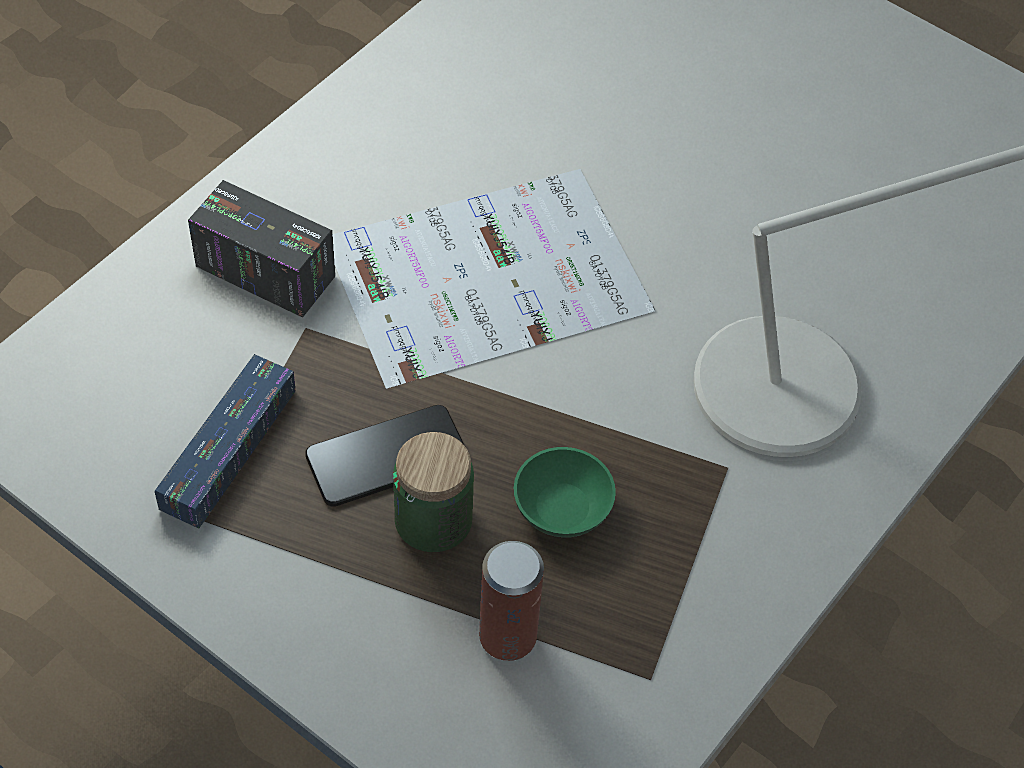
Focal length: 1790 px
**Is the can at (x=510, y=600) or the box at (x=262, y=248) the nearer one?
a) the can b) the box**
a

**Which one is farther, camera-wise: the jar at (x=433, y=492) or the surface at (x=644, y=262)?
a) the surface at (x=644, y=262) b) the jar at (x=433, y=492)**
a

**Which would the camera see as farther away: the surface at (x=599, y=507) or the surface at (x=835, y=682)?
a) the surface at (x=835, y=682) b) the surface at (x=599, y=507)**
a

**I want to know how far the surface at (x=644, y=262) is from the jar at (x=433, y=492).
a) 0.4 meters b) 0.1 meters c) 0.2 meters**
a

**Say the depth of the phone at (x=370, y=454).
a) 3.8 meters b) 1.7 meters c) 8.1 meters d) 0.8 meters**
b

